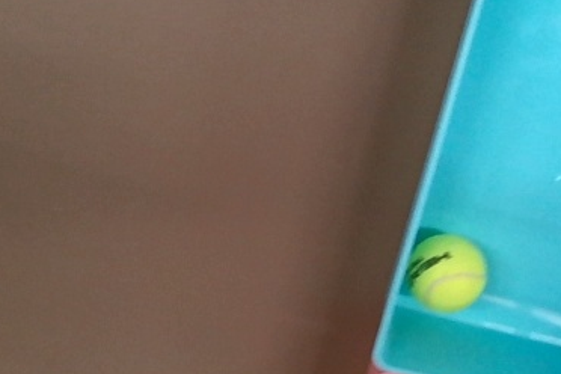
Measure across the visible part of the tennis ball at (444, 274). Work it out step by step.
Real size: about 6.4 cm
Edge pixels: (419, 300), (474, 244)
Apparent size = sqrt((474 - 419)^2 + (300 - 244)^2) = 78 px
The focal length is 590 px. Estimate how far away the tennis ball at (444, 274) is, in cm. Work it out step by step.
Depth = focal length * real size / apparent size = 590 * 6.4 / 78 = 48.4 cm
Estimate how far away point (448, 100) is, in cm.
38.5
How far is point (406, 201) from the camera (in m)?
0.512
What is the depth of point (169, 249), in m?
0.545
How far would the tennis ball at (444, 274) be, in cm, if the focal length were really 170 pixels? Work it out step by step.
Depth = focal length * real size / apparent size = 170 * 6.4 / 78 = 13.9 cm
